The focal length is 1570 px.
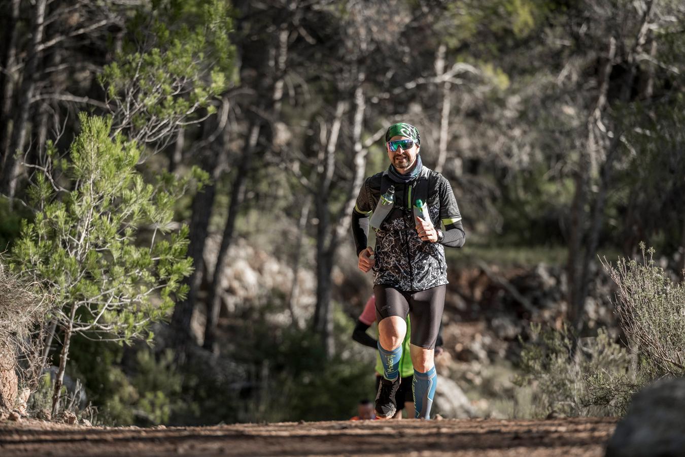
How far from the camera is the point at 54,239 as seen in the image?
1258 centimetres

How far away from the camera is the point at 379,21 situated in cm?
2778

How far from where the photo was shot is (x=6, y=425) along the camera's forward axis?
8.73 meters

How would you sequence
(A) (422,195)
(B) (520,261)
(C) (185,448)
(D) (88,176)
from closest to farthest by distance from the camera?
(C) (185,448), (A) (422,195), (D) (88,176), (B) (520,261)

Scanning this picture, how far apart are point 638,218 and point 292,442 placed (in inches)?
695

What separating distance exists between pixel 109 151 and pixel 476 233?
4294 cm

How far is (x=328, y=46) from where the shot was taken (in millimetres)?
33344

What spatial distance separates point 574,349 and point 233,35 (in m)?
11.2

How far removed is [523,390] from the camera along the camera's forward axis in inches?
848

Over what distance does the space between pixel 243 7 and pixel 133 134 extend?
14.8 m

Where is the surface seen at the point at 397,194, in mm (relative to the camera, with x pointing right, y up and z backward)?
(372, 231, -10617)

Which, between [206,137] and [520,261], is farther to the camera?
[520,261]

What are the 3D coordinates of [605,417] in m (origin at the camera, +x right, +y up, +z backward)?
(1.52, -1.09, -9.09)

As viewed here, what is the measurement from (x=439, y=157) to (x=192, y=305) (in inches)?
367

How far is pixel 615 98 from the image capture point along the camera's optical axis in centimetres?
3120

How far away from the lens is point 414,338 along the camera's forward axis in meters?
10.5

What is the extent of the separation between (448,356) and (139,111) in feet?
101

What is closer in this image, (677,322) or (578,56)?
(677,322)

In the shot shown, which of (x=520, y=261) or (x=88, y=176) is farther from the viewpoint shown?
(x=520, y=261)

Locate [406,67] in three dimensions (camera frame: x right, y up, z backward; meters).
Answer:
(1.32, 3.32, -32.47)

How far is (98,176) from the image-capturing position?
41.0ft

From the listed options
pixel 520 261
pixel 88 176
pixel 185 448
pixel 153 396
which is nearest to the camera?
pixel 185 448

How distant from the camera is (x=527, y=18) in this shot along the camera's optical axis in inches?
1227
